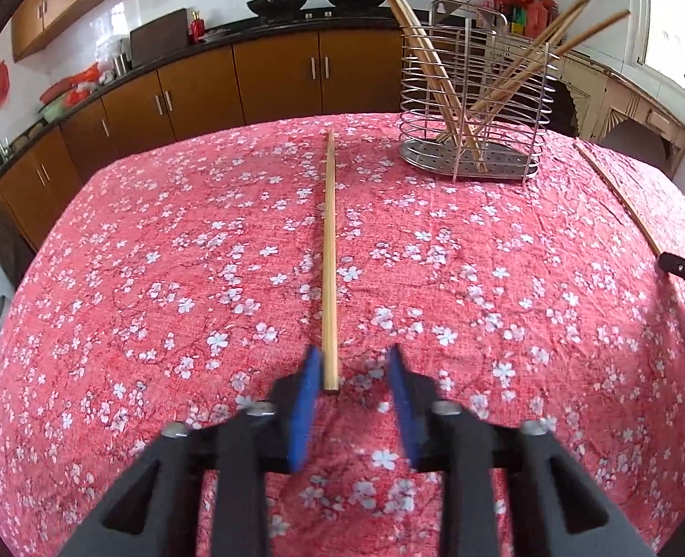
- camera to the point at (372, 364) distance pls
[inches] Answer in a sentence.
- The point at (372, 364) sits 4.8 inches from the camera.
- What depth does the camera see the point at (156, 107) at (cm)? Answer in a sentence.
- From where the picture was taken, the point at (156, 107) is about 97.8 centimetres away.
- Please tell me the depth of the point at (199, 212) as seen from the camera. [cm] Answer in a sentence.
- The point at (199, 212) sits 20.2 centimetres from the camera.
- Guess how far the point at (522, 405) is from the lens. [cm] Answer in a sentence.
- The point at (522, 405) has a depth from the camera of 10.3 centimetres.
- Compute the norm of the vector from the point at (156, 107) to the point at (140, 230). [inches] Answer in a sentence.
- The estimated distance from the point at (140, 230) to the point at (156, 107) is 51.1 inches.
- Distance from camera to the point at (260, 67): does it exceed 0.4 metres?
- Yes.
